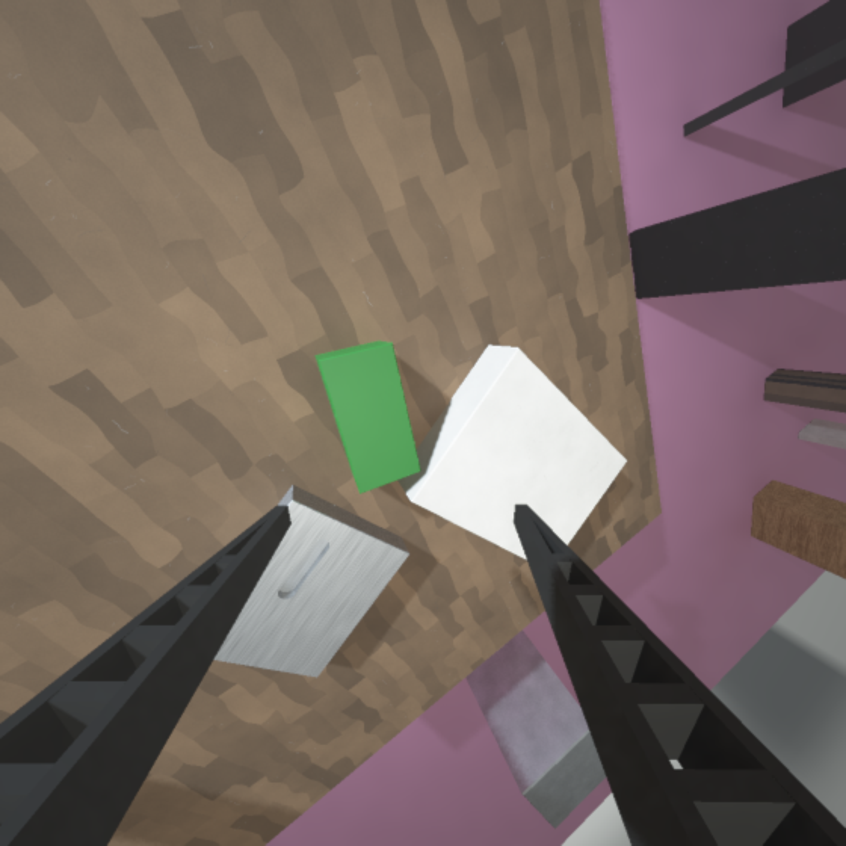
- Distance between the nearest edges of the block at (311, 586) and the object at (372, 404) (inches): 1 inch
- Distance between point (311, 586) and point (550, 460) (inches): 8 inches
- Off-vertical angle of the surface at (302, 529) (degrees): 90 degrees
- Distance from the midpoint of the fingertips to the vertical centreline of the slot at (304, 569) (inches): 4 inches
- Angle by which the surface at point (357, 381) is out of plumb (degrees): 90 degrees
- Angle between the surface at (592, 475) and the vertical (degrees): 90 degrees
